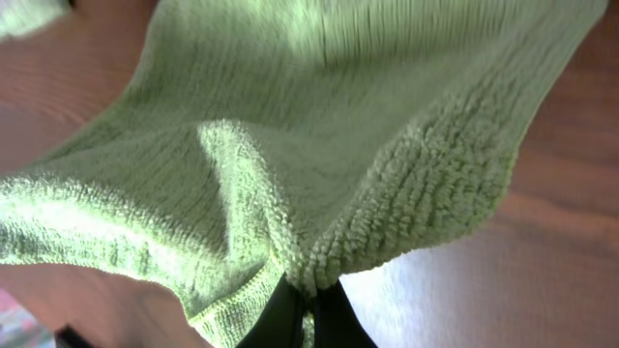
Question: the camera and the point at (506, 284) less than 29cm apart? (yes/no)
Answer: yes

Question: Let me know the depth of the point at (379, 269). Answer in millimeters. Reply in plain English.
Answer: Relative to the camera, the point at (379, 269) sits at a depth of 226mm.

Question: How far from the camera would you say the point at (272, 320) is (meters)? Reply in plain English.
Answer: The distance from the camera to the point at (272, 320) is 0.065m.

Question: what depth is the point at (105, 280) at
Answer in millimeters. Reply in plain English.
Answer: The point at (105, 280) sits 447mm from the camera.

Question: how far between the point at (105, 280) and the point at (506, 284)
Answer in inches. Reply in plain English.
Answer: The real-world distance between the point at (105, 280) and the point at (506, 284) is approximately 19.4in.

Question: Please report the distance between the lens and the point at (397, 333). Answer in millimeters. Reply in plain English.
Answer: In this image, the depth of the point at (397, 333) is roughly 228mm.

